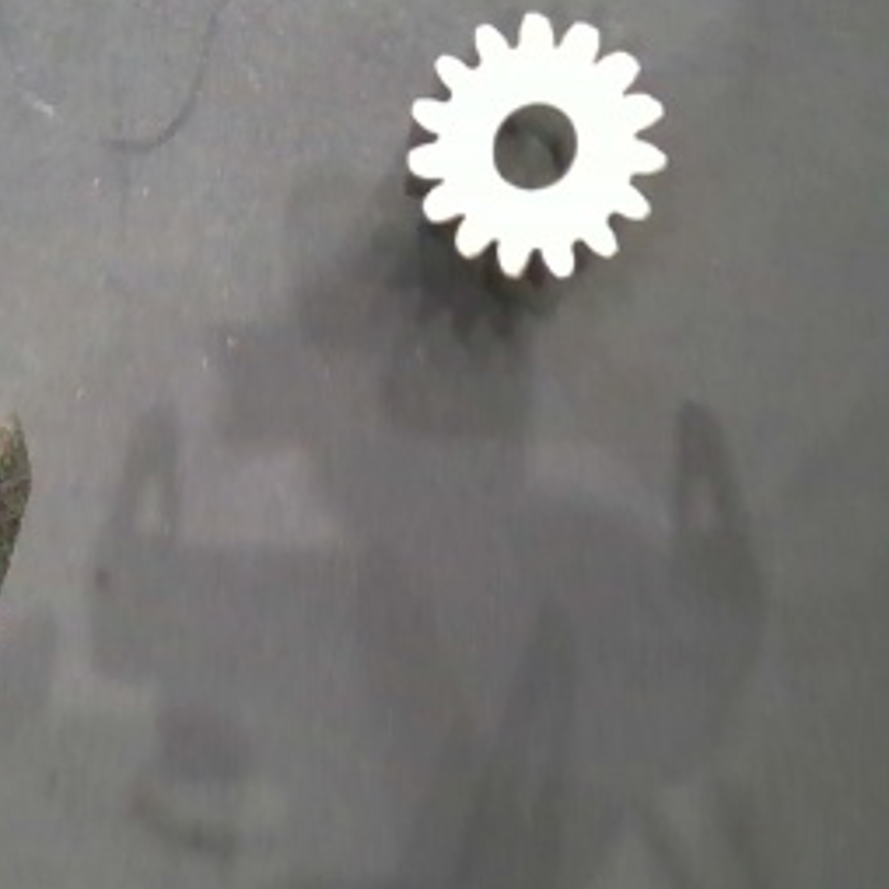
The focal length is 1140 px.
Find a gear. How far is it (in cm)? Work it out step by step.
Location: (551, 96)
Edge pixels: (438, 74), (631, 219)
Size in the image = sqrt((631 - 438)^2 + (219 - 74)^2) = 241 px
Real size ≈ 4.0 cm
Distance from the camera = focal length * real size / size in the image = 1140 * 4.0 / 241 = 18.9 cm
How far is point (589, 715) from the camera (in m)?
0.229
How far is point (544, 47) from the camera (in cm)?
18.6
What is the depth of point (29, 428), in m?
0.225
